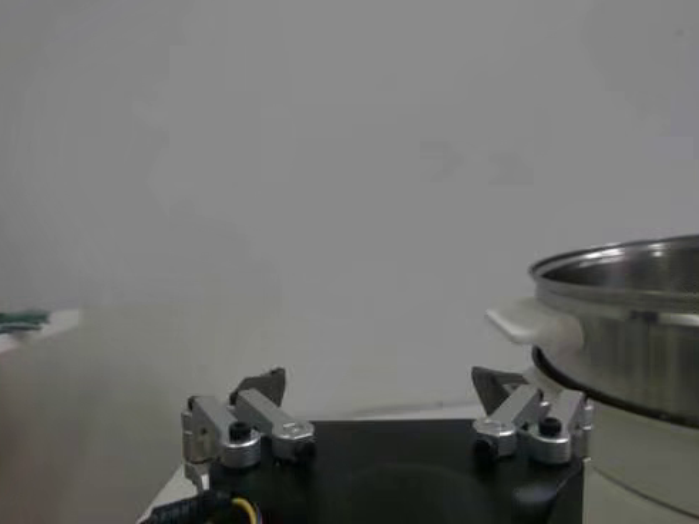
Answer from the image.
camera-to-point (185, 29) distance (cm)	63.0
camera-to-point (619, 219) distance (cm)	62.6
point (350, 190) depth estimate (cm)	64.1
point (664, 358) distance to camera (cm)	25.3
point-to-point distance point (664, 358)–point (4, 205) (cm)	80.1
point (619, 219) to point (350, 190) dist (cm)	36.8
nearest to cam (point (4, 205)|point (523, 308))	point (523, 308)
